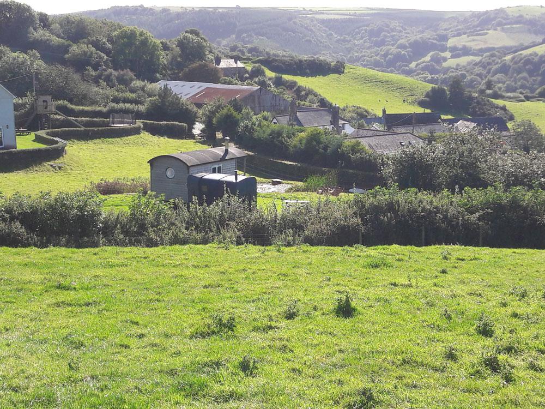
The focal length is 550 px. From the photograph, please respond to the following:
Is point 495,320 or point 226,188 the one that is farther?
point 226,188

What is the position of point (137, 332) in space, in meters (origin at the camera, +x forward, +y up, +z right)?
(9.23, -2.13, -2.25)

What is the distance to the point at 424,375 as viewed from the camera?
7461mm

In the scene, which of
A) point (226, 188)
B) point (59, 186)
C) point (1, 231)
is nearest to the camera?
point (1, 231)

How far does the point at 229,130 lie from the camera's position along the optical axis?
176 feet

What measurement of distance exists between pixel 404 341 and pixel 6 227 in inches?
528

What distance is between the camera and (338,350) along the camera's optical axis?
835 centimetres

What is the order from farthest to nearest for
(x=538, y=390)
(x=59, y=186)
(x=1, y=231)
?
1. (x=59, y=186)
2. (x=1, y=231)
3. (x=538, y=390)

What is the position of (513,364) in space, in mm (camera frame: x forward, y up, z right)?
(7652, -2199, 3320)

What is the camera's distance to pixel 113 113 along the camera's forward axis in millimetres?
57750

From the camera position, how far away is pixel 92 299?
443 inches

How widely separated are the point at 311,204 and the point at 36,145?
30.6m

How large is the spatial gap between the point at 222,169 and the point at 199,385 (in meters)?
24.9

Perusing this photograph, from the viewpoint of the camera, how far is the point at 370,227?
19.4 metres

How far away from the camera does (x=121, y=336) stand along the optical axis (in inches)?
356

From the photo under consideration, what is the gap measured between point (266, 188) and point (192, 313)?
27380mm

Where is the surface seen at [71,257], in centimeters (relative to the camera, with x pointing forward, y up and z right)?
(1544, -146, -560)

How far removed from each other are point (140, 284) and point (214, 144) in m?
40.7

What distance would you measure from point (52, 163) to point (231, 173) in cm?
1383

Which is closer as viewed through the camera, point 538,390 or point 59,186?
point 538,390

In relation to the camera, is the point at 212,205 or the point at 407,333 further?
the point at 212,205

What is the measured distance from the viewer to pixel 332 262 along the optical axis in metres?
15.0

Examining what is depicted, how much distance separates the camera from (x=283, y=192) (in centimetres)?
3622
